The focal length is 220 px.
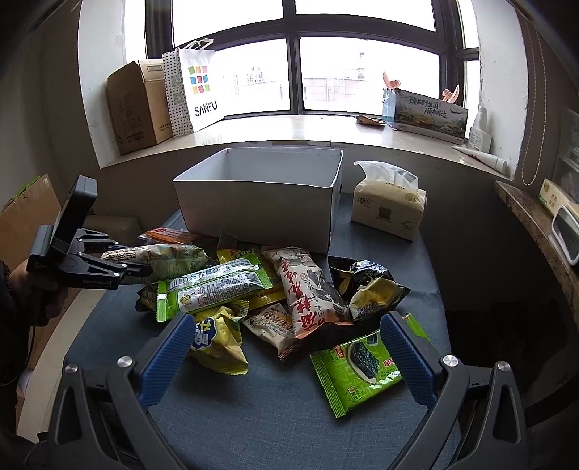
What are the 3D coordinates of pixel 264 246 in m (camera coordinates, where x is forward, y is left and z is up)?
(0.390, 0.036, 0.006)

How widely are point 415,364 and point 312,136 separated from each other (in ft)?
1.814

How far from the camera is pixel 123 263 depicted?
0.787 feet

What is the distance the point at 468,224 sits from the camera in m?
0.481

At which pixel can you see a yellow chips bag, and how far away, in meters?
(217,344), 0.203 meters

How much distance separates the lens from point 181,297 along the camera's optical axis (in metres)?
0.254

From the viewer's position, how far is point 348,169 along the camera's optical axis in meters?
0.501

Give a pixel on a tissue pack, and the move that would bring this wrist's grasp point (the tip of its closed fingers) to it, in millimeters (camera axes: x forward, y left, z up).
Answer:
(387, 210), offset (243, -186, 109)

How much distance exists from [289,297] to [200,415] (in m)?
0.178

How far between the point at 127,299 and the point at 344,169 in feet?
1.776

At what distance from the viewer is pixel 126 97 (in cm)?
55.7

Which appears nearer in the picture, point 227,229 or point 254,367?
point 254,367

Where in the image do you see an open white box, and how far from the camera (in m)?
(253, 203), 0.345 m

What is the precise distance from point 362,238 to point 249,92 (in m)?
0.982

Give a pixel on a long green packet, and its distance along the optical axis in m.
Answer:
[214,289], 0.263 m

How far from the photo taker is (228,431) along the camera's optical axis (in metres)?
0.173

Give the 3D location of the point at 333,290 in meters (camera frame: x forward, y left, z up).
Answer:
(0.256, -0.057, -0.048)

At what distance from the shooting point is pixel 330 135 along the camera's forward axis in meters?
0.519

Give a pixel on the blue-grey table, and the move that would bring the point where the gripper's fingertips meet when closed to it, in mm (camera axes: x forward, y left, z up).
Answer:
(271, 416), offset (58, 15, -139)

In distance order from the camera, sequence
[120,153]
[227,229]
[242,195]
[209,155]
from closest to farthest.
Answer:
[242,195] < [227,229] < [209,155] < [120,153]

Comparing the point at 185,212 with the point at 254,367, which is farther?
the point at 185,212

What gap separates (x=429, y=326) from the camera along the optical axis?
0.247 m

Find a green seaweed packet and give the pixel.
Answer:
[356,372]
